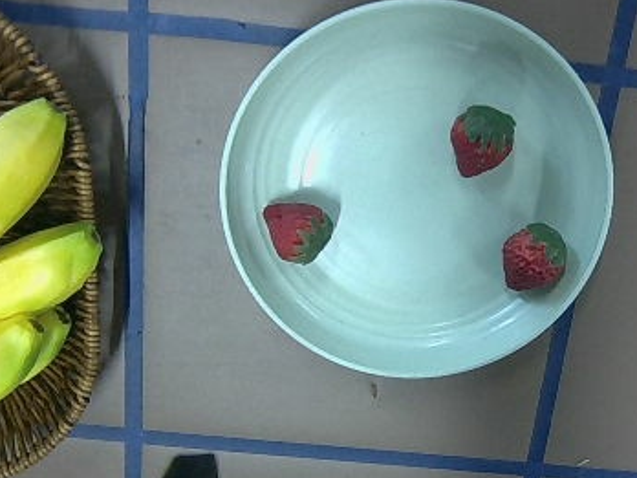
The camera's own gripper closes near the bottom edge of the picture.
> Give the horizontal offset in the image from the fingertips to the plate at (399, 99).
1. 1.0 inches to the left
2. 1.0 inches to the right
1
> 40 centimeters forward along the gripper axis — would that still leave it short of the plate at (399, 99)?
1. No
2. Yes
1
